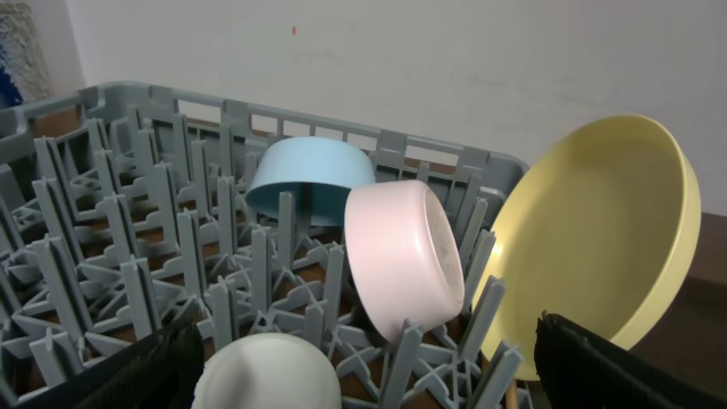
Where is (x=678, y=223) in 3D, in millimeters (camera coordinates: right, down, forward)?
(145, 8, 169)

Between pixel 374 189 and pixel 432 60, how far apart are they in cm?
35.5

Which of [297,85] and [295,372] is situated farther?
[297,85]

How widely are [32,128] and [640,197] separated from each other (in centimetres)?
50.4

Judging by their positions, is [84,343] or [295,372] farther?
[84,343]

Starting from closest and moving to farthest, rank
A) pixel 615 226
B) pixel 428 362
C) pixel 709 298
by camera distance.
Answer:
pixel 615 226, pixel 428 362, pixel 709 298

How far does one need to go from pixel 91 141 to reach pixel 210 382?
0.383m

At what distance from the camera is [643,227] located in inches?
8.01

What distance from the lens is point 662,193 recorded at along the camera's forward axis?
194 millimetres

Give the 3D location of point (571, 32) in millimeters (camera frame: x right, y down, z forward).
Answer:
(281, -236, 499)

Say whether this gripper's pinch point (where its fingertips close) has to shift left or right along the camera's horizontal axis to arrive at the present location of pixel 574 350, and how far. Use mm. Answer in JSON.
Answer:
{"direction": "right", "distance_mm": 43}

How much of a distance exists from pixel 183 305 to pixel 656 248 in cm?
30.8

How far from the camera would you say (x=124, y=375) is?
2.65 inches

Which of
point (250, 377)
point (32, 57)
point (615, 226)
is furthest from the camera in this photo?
point (32, 57)

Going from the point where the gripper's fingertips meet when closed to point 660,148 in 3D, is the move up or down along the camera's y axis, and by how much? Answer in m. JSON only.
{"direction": "up", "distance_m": 0.065}

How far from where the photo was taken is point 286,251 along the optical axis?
32.6 centimetres

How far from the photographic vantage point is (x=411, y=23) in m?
0.519

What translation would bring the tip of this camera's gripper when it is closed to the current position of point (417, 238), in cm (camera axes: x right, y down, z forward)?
(3.2, -1.4, 13.0)

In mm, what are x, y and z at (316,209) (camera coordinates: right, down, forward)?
(-51, 4, 375)

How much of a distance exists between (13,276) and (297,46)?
43.5 cm

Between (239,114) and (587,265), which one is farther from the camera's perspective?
(239,114)

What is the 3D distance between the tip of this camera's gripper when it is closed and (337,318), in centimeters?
20.1

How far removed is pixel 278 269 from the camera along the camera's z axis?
1.076ft

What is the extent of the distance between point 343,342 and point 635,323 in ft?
0.601

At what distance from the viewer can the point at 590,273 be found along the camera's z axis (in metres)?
0.235

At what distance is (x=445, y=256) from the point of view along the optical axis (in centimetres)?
25.4

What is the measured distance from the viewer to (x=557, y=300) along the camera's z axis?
252mm
